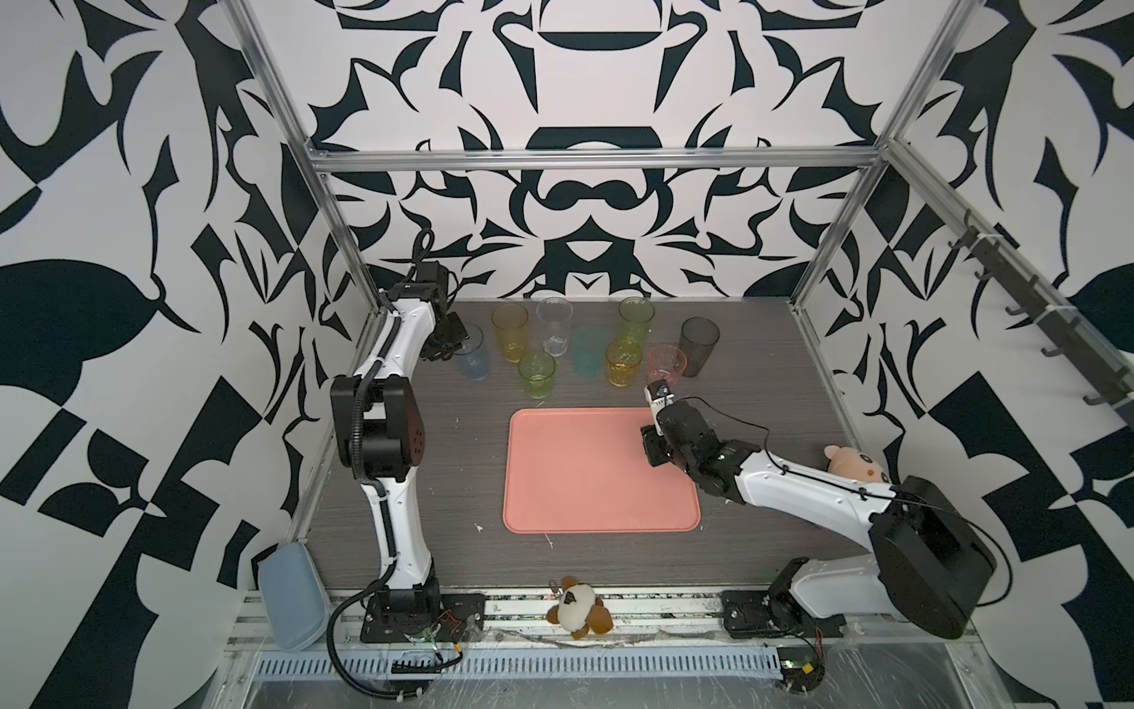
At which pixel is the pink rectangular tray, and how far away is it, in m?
(591, 475), 0.913 m
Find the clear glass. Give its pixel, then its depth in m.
(554, 313), 1.038 m
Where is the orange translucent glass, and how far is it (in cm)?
(511, 318), 101.6 cm
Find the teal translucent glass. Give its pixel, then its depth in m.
(587, 342), 1.043 m
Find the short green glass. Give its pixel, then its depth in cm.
(537, 370), 106.7 cm
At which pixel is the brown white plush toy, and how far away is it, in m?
(578, 608), 0.738 m
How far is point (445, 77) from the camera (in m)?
0.847
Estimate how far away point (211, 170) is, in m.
0.714
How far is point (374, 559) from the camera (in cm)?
62.6
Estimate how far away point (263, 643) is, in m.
0.730
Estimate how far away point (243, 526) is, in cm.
77.1
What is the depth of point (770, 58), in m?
0.829
